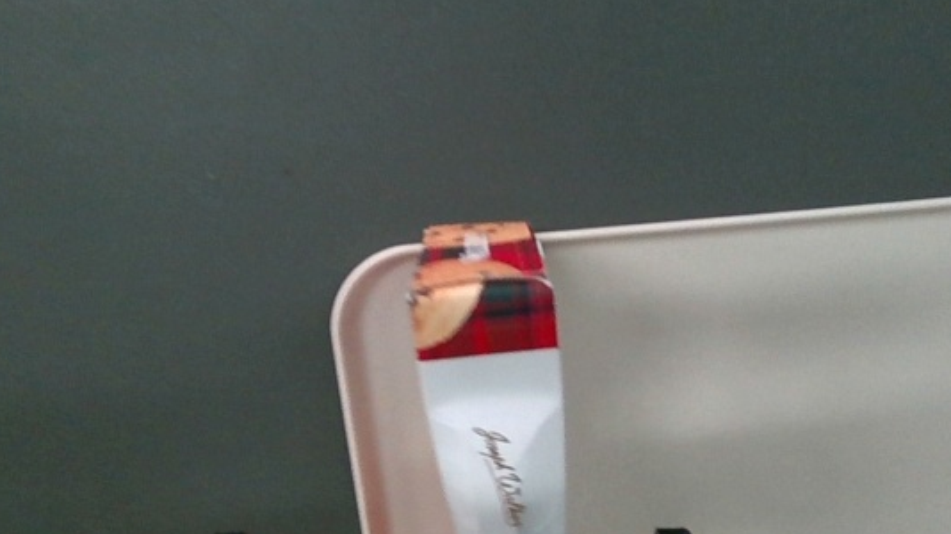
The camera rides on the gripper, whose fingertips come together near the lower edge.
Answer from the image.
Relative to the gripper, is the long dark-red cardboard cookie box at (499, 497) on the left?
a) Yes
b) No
b) No
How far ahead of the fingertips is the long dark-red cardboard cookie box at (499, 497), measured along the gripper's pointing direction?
1.4 cm
